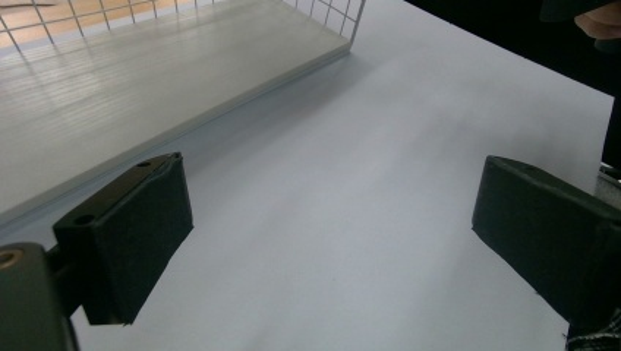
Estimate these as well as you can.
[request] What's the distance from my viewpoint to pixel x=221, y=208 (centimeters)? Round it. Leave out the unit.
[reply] 23
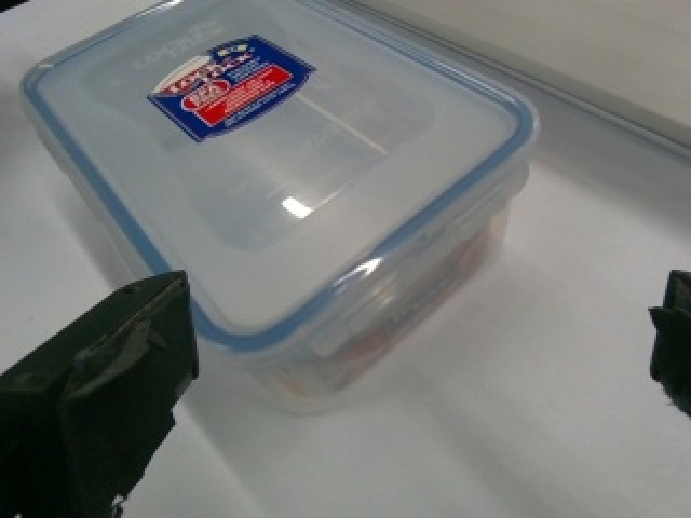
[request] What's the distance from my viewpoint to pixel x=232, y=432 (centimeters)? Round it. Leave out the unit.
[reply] 17
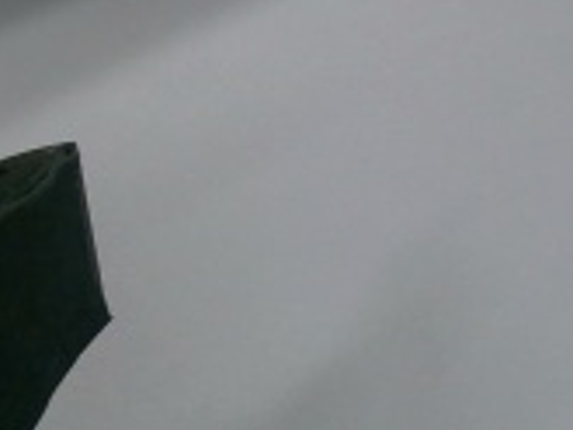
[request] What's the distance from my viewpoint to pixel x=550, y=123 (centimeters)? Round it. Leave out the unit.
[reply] 22
